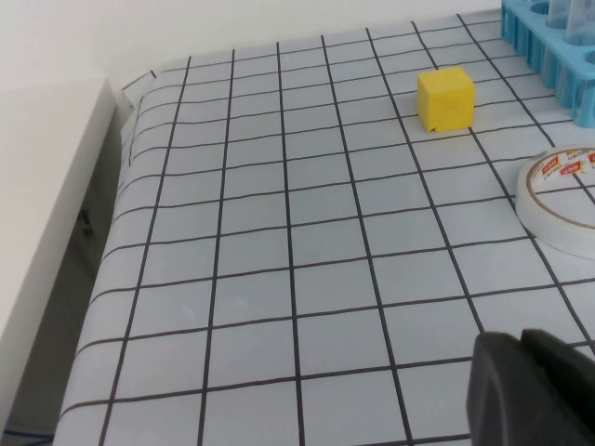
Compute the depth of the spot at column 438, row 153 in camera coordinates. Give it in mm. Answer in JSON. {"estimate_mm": 436}
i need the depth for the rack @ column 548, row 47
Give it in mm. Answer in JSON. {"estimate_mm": 443}
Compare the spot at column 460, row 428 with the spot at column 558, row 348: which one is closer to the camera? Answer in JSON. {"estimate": "spot at column 558, row 348"}
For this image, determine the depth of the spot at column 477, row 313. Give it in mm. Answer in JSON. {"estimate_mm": 314}
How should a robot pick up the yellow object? Grip it gently by two opposite sides.
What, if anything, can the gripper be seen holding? It isn't seen holding anything.
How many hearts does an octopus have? An octopus has three hearts.
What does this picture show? A white surface with a black grid holds a yellow cube, a round white ring-like object and part of a blue rack, with a dark gripper part at the bottom right.
